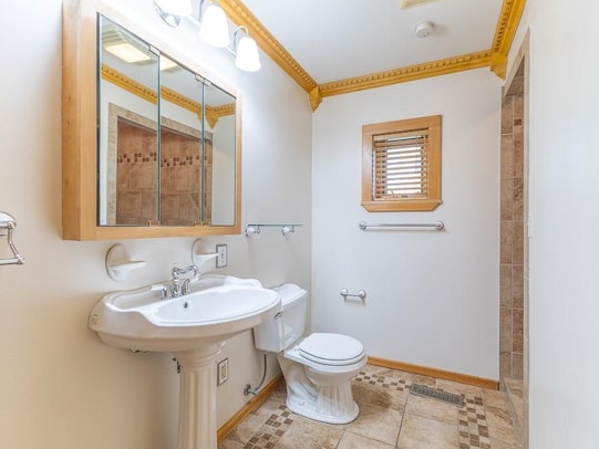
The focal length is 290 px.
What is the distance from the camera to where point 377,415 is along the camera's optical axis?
1.73 metres

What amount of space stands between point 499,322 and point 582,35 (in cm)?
176

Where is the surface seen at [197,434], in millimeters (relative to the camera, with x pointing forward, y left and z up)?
(1204, 400, -837)

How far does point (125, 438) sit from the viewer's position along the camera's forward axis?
116 centimetres

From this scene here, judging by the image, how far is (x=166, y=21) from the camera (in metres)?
1.25

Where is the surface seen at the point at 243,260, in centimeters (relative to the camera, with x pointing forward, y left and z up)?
(176, 33, -21)

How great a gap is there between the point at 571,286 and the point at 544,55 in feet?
2.95

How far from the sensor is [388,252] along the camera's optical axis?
227 centimetres

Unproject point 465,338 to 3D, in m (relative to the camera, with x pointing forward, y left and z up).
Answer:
(2.02, -1.20, -0.82)

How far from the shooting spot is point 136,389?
3.93 ft

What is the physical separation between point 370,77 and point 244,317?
6.88 feet

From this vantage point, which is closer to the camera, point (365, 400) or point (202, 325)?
point (202, 325)

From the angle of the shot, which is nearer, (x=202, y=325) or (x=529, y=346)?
(x=202, y=325)

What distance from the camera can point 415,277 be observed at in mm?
2176

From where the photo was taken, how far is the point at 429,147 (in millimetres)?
2126

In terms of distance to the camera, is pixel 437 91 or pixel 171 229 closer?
pixel 171 229

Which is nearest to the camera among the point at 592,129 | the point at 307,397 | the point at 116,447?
the point at 592,129

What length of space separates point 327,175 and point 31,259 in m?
1.97

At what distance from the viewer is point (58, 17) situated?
0.97 metres

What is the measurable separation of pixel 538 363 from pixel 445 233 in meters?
1.07

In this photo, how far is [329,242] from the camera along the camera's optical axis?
2505mm

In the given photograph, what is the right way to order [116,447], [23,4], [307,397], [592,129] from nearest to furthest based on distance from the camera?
1. [592,129]
2. [23,4]
3. [116,447]
4. [307,397]

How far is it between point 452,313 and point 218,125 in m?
2.00
